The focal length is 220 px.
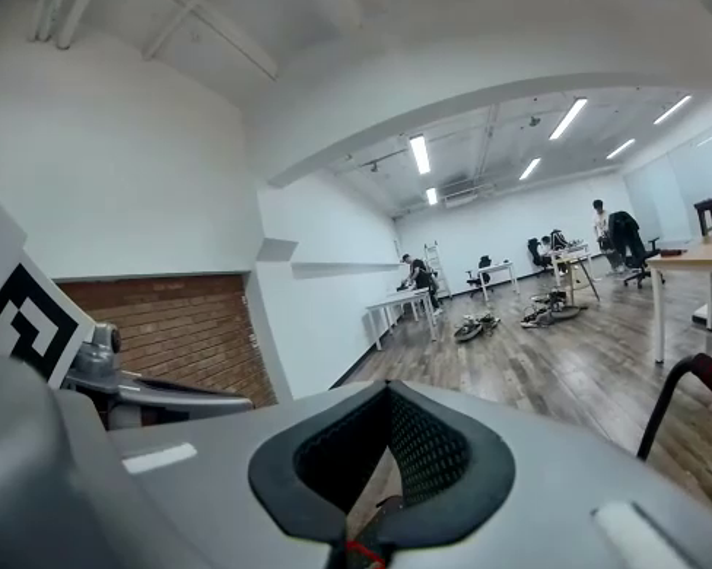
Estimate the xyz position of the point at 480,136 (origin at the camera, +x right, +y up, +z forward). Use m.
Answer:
(2.387, 2.954, 3.341)

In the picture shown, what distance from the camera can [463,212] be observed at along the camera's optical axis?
5502mm

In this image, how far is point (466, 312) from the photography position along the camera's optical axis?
13.028ft

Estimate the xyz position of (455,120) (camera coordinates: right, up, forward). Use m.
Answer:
(1.594, 2.768, 2.856)

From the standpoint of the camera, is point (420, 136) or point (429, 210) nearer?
point (420, 136)

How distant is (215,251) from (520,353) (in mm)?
2735

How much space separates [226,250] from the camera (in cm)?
146.8

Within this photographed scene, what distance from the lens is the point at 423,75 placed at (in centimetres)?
107.4

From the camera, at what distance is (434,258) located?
19.446ft

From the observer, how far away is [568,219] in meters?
4.213

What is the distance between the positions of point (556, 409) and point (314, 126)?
2587 mm

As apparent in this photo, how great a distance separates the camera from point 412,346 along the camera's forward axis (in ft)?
10.221

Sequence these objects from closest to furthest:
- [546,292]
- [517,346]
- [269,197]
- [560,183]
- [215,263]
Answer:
1. [215,263]
2. [269,197]
3. [517,346]
4. [546,292]
5. [560,183]

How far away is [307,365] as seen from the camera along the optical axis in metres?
1.821

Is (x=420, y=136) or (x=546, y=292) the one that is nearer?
(x=420, y=136)

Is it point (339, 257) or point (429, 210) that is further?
point (429, 210)

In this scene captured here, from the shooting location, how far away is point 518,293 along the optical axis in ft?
12.949

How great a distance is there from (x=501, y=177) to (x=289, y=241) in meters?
6.050

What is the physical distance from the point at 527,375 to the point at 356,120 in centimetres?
235.7

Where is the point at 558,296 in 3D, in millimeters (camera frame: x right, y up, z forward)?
(2991, -220, 2444)

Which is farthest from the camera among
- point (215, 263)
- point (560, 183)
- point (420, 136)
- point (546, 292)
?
point (560, 183)

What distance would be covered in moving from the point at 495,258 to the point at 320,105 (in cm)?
570.9

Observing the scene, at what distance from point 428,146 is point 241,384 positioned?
14.555 feet
